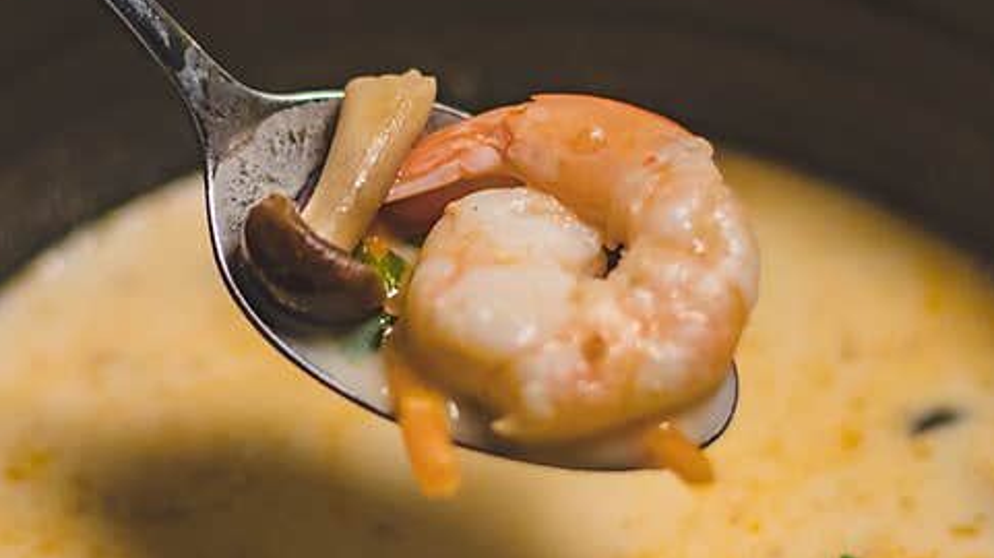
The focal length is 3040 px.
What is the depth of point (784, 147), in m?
0.35
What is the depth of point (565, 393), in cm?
26.6
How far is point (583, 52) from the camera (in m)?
0.35
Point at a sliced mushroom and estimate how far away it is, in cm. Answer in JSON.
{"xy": [339, 203], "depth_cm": 28.7}
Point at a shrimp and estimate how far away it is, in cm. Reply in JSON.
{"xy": [558, 271], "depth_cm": 27.3}
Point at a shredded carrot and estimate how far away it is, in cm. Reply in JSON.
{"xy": [422, 426], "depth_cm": 27.1}
